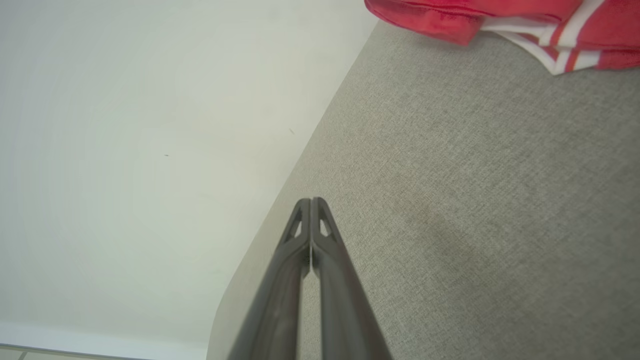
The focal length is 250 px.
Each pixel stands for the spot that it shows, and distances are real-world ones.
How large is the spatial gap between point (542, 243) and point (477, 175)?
0.164 ft

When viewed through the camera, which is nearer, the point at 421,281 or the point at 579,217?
the point at 579,217

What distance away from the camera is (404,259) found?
0.17 m

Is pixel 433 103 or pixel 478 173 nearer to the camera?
pixel 478 173

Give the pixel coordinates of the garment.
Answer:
(500, 20)

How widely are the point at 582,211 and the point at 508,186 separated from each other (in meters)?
0.03

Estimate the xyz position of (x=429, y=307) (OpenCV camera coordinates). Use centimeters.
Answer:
(6.6, 6.4, 14.4)

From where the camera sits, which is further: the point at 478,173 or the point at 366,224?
the point at 366,224

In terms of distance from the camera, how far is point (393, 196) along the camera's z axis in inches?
7.76

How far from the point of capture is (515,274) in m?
0.11

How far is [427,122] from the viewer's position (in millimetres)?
193

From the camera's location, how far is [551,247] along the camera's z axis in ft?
0.34

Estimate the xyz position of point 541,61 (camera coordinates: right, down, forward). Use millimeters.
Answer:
(125, -78, 131)

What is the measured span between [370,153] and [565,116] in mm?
148

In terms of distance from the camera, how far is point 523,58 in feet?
0.46

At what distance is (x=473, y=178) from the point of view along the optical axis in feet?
0.47

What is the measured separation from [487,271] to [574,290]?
34 millimetres

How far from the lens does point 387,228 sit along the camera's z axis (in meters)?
0.19
